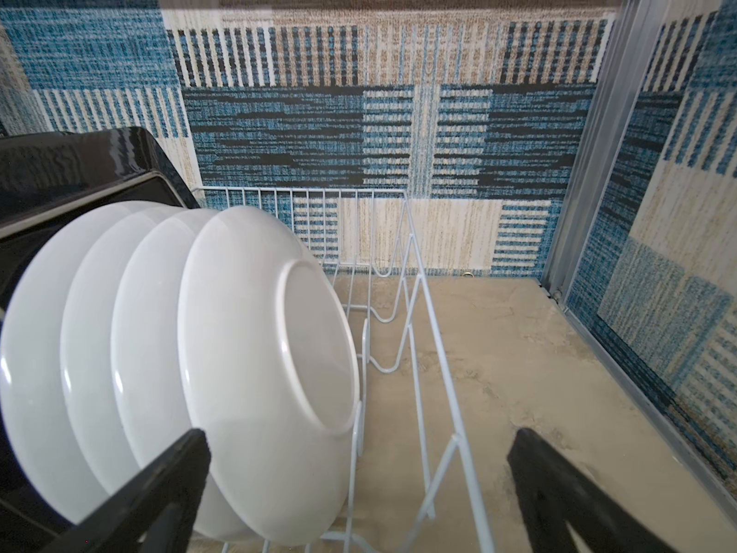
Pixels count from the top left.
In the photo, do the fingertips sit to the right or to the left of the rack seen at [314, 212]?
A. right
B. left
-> A
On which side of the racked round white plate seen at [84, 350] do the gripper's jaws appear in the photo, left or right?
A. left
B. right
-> B
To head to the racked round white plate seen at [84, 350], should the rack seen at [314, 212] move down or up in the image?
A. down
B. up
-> A
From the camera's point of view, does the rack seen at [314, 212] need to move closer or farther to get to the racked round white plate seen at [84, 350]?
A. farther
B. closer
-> B
